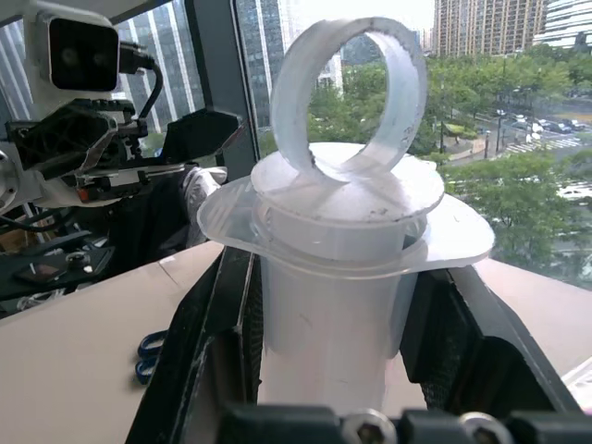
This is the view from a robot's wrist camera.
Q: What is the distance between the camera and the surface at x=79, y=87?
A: The surface at x=79, y=87 sits about 20.5 cm away.
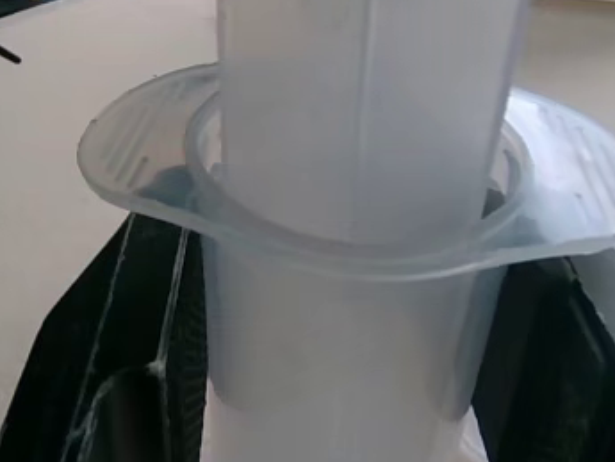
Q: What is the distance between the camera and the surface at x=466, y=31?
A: The surface at x=466, y=31 sits about 6.0 cm away.
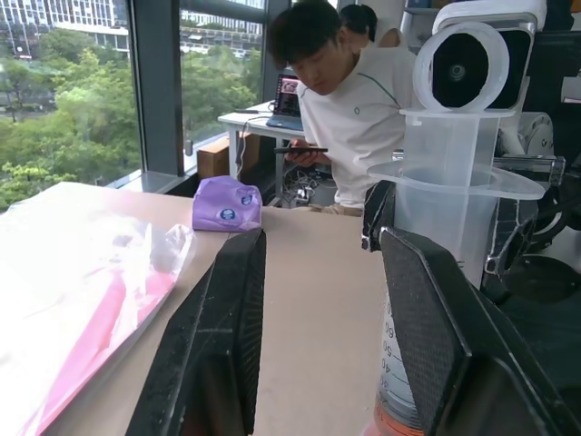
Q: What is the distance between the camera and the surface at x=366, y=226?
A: The surface at x=366, y=226 sits about 15.0 cm away.
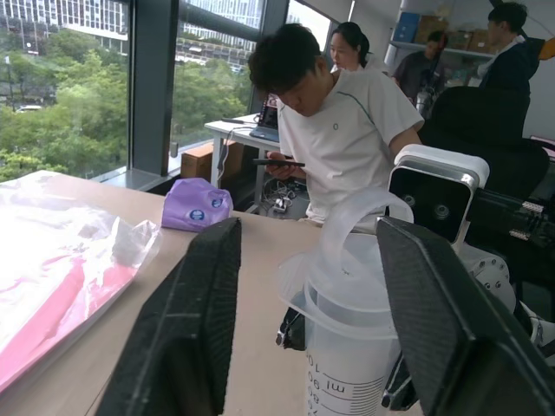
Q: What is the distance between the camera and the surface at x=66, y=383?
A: The surface at x=66, y=383 sits about 30.8 cm away.
